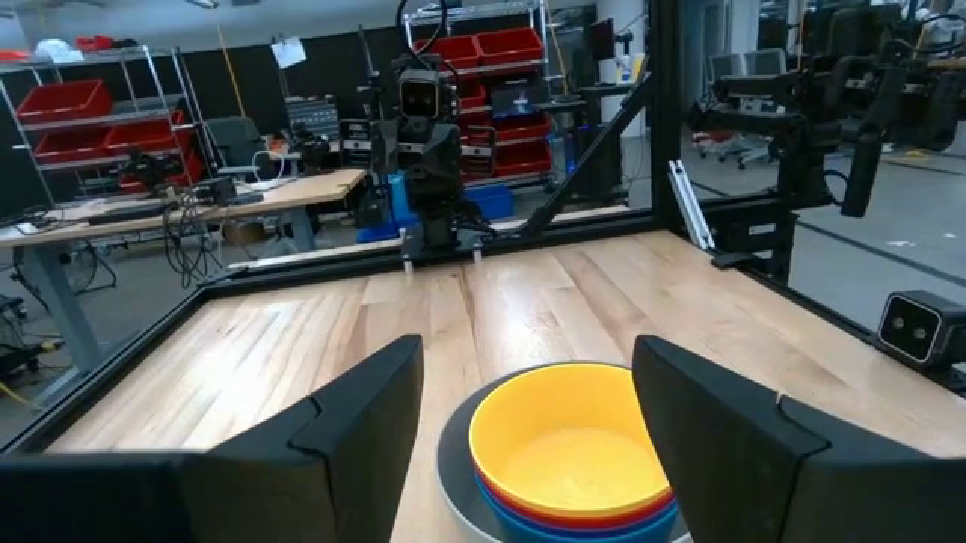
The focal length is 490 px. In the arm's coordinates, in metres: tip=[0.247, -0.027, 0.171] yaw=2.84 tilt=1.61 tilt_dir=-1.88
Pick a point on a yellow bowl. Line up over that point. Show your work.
Yellow bowl: pixel (569, 444)
Spot straight below the gripper: below the picture
Error right in the picture ≈ 0.025 m
Error up in the picture ≈ 0.153 m
Picture right, in the arm's axes = (cos(yaw), sin(yaw)) = (cos(2.84), sin(2.84)) = (-0.955, 0.297)
Picture up, in the arm's axes = (-sin(yaw), cos(yaw)) = (-0.297, -0.955)
Move = error right · picture right + error up · picture up = 0.025 · (-0.955, 0.297) + 0.153 · (-0.297, -0.955) = (-0.069, -0.139) m
Target = tip + move = (0.247, -0.027) + (-0.069, -0.139) = (0.178, -0.166) m
Length of the move = √((-0.069)² + (-0.139)²) = 0.155 m
Lined up to begin with (within 0.02 m)? 0.155 ≥ 0.02, so no
